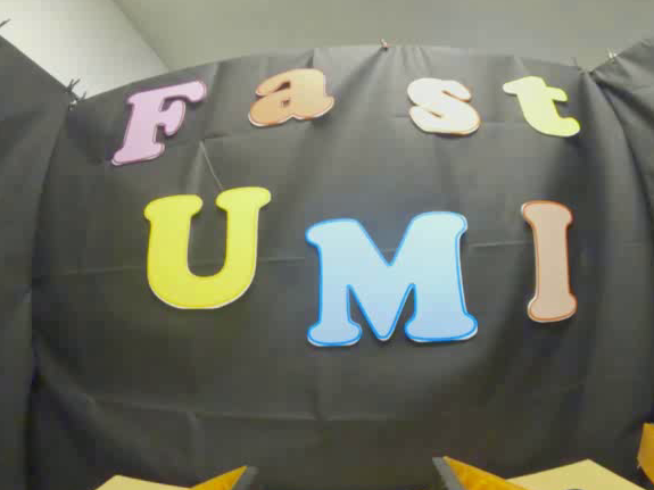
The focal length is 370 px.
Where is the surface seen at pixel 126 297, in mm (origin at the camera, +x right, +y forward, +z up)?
(-487, 782, -125)

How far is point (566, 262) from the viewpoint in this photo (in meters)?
0.702

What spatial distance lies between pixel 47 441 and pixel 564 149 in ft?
5.667

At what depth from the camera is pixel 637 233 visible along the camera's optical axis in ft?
2.075

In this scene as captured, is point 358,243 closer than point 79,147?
Yes

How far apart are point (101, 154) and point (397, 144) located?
847 mm

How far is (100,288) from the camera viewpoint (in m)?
0.794

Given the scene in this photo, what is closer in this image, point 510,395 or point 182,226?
point 510,395

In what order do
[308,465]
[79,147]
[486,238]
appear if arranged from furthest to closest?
1. [79,147]
2. [486,238]
3. [308,465]

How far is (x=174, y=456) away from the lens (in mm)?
667

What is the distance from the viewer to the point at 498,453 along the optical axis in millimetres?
629

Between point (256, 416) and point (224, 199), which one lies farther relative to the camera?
point (224, 199)

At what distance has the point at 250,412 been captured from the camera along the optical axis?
2.269ft

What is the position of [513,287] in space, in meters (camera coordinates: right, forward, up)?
(0.409, 0.721, -0.093)

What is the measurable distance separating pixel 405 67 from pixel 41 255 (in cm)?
120.7

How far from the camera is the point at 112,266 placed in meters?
0.810

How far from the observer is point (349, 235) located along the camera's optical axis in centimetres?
78.1

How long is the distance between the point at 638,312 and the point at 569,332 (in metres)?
0.186

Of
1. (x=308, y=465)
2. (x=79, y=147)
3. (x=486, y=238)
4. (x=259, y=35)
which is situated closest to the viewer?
(x=308, y=465)

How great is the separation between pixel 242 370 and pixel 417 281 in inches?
17.02

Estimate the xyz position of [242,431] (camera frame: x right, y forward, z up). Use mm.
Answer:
(-191, 680, -452)

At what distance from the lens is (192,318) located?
75.5 centimetres

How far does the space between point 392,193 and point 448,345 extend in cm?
40.1
